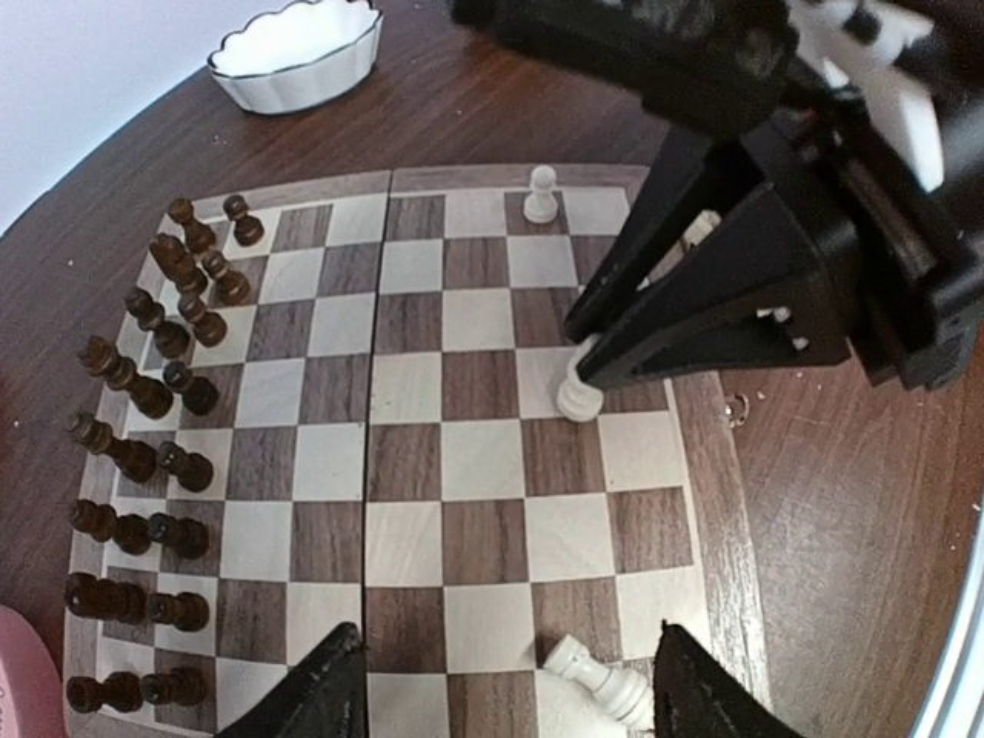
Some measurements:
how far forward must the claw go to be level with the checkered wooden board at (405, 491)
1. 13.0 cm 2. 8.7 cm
2
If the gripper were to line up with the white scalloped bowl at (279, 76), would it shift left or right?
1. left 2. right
1
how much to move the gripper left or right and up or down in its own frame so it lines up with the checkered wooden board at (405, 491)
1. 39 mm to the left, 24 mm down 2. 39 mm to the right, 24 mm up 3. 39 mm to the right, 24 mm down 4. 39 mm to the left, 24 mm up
1
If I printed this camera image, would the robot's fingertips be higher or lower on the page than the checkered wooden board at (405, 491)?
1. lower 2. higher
1
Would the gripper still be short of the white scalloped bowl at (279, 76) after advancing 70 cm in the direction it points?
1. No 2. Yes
1
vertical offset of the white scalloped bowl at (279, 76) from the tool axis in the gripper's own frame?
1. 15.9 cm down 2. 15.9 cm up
2
